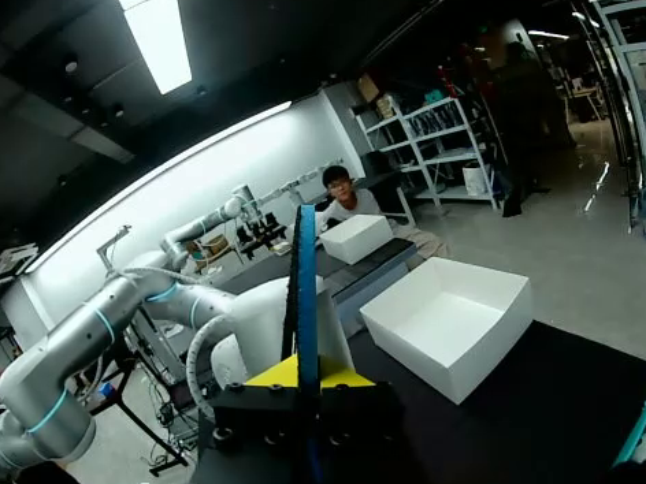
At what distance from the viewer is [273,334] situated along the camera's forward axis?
224mm

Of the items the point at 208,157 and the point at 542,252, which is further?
the point at 208,157

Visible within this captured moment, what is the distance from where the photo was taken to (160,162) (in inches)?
156.90

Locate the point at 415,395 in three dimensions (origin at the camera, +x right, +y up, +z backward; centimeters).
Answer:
(22.4, -36.3, -59.0)

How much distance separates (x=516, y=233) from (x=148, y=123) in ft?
17.55

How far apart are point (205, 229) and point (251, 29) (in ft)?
9.54

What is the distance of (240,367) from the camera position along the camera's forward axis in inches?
10.71

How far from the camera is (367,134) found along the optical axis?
191.43 inches

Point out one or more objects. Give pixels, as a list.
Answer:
- insole (304, 298)

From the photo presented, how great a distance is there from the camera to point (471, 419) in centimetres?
45.1

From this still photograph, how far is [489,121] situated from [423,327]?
9.887ft

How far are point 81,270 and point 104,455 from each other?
130.97 inches

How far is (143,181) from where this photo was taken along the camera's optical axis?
153.01 inches

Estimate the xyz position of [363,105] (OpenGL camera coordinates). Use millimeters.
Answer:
(753, 2485, -4812)

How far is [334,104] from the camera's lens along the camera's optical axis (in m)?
4.73

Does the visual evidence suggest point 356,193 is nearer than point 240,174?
Yes

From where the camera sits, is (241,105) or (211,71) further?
(241,105)

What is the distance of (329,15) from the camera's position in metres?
3.10
